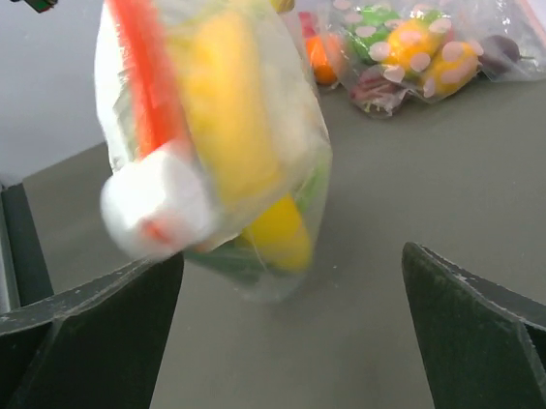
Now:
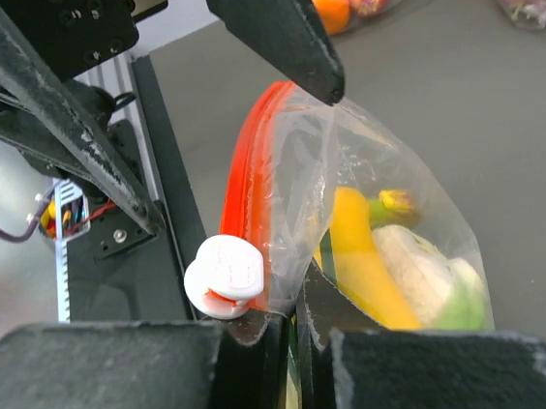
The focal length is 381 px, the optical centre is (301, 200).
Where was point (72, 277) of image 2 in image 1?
out of view
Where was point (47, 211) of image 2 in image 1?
out of view
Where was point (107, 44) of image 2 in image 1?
moved
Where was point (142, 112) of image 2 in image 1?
[7, 238]
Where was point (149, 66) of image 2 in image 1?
[21, 190]
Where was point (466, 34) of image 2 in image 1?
[332, 127]
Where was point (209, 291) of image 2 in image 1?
moved
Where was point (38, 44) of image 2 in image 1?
out of view
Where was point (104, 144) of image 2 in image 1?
moved
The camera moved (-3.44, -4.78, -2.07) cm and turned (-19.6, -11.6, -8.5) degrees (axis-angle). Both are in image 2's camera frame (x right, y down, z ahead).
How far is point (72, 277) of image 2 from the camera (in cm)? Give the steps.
In image 1: out of view, so can't triangulate
Depth ≈ 40.1 cm
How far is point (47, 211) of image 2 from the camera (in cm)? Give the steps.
In image 1: out of view, so can't triangulate
Depth ≈ 46.4 cm
